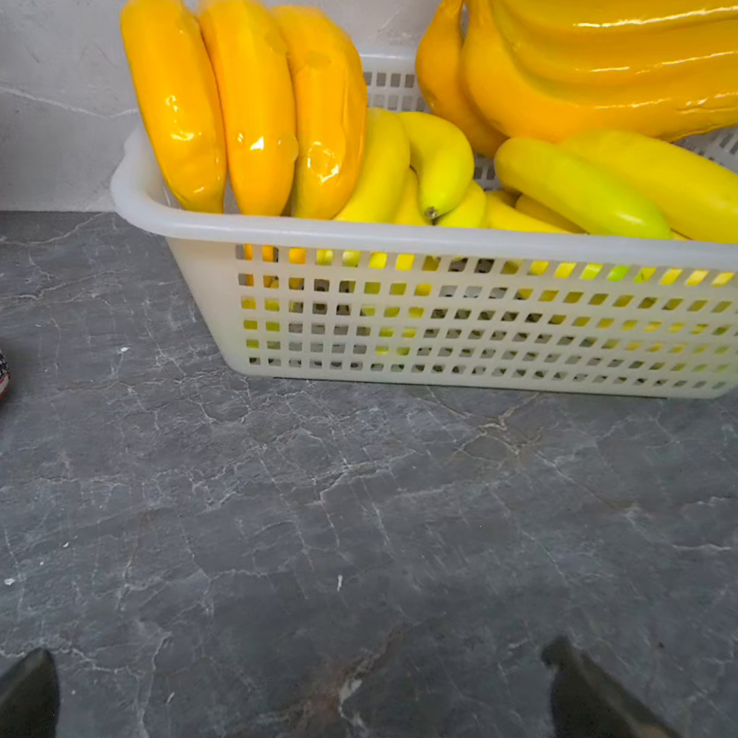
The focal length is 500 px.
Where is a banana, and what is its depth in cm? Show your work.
Position in the image: (174, 83)
Edge pixels: (140, 110), (217, 91)
Span in pixels = √((217 − 140)² + (110 − 91)²) = 79 px
Real span ≈ 3.2 cm
Distance from the camera = focal length × real span ÷ span in pixels = 500 × 3.2 ÷ 79 = 20.3 cm
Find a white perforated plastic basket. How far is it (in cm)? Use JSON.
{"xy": [328, 300], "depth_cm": 21.4}
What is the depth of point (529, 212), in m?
0.288
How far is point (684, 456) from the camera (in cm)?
24.7
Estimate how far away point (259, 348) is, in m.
0.244
